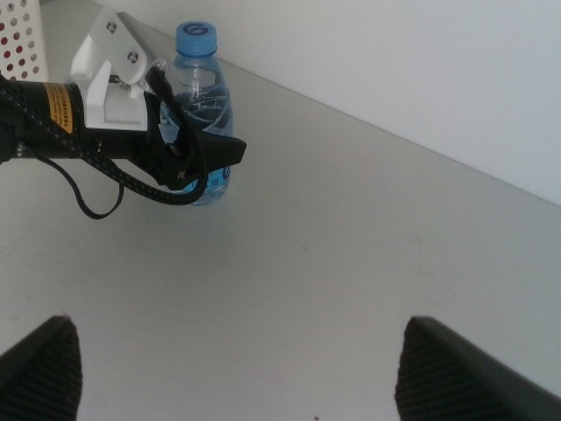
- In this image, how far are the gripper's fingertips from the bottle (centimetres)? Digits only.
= 34.7
